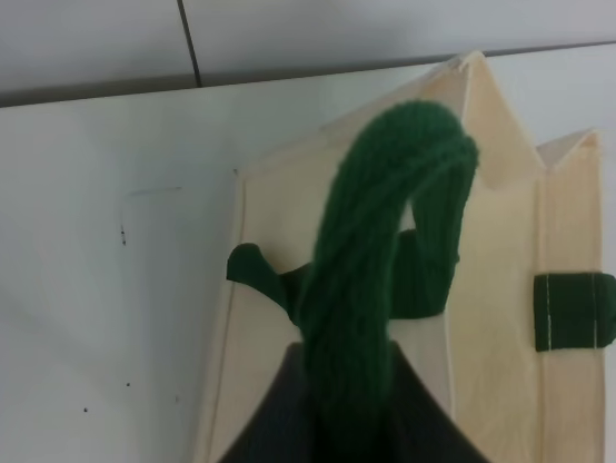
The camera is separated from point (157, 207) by 49.8 cm.
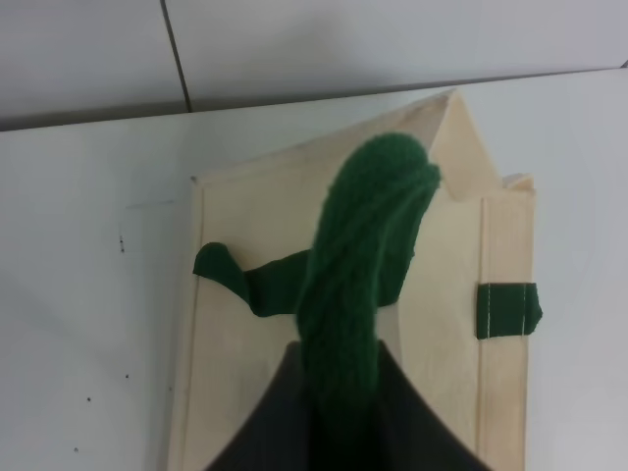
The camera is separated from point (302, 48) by 49.5 cm.
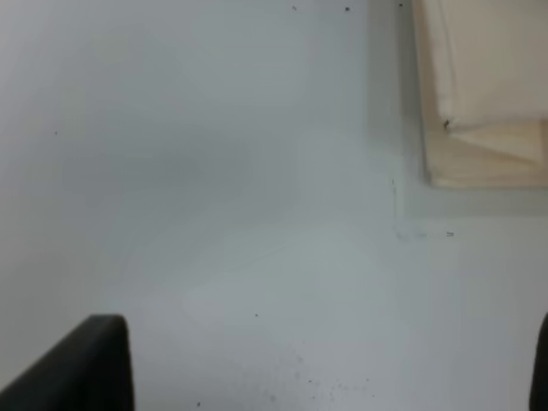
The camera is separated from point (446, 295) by 37.9 cm.
